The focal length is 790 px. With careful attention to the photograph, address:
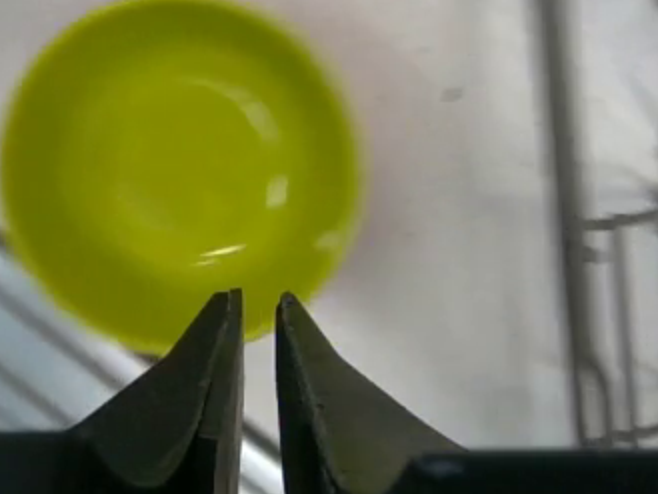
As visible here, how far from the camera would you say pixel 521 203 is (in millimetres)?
331

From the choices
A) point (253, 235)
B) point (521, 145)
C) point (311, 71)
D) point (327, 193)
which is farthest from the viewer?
point (521, 145)

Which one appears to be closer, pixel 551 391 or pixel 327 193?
pixel 327 193

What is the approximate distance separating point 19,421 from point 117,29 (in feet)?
0.634

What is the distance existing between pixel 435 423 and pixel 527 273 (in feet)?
0.249

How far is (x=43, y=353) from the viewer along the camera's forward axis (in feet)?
1.116

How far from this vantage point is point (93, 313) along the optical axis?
9.84 inches

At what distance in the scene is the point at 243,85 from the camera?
0.896 feet

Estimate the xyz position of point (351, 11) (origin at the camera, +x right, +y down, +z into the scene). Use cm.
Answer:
(0.9, -9.5, 31.4)

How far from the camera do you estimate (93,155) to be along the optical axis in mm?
276

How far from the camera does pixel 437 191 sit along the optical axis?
0.330 meters

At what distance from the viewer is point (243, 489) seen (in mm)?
352

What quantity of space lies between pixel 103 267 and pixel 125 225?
0.069ft

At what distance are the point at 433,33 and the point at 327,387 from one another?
245mm

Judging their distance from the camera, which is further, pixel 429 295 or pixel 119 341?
pixel 429 295

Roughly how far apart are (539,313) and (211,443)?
275 mm

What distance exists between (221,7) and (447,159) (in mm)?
127

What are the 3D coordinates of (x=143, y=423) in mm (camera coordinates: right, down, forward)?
(-20, 19, 85)

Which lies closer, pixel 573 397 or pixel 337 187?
pixel 337 187

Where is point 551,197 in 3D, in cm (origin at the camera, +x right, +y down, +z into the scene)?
(9.0, -2.1, 33.1)

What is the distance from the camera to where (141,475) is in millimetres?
68

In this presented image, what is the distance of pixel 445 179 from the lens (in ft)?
1.079

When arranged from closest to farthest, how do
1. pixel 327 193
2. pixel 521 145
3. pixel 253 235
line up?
1. pixel 327 193
2. pixel 253 235
3. pixel 521 145
